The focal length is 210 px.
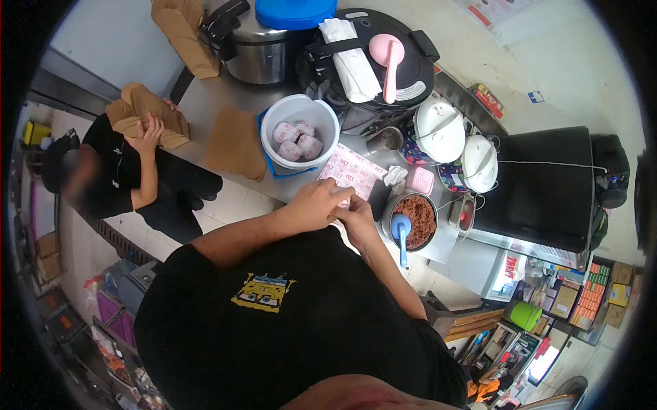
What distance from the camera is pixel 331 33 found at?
0.38 meters

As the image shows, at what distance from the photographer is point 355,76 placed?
377 mm

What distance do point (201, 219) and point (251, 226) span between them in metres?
1.28

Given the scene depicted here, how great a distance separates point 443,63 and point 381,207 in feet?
2.30

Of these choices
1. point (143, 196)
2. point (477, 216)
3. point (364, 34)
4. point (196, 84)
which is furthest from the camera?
point (477, 216)

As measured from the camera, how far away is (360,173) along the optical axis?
2.729ft

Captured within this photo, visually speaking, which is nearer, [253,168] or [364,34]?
[364,34]

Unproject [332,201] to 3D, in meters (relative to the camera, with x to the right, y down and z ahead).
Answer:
(0.004, -0.001, 0.446)

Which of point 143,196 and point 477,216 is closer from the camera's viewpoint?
point 143,196

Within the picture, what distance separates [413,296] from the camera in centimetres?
43.0

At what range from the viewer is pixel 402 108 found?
0.58m

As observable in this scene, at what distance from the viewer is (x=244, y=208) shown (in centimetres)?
145.2

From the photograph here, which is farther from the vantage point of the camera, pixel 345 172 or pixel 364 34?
pixel 345 172

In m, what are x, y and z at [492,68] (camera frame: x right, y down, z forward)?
(0.647, -0.537, 0.519)

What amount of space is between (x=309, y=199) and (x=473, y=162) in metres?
0.69

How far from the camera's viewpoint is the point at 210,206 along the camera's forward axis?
1.37 meters

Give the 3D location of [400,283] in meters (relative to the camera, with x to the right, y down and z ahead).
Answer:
(0.157, 0.185, 0.435)

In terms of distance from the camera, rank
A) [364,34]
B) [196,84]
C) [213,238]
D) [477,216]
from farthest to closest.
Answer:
[477,216], [196,84], [364,34], [213,238]

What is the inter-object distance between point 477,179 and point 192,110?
1189mm

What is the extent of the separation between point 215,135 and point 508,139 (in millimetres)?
1386

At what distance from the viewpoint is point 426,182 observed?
2.681ft

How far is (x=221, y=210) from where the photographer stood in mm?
1413

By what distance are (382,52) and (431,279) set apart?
82.92 inches
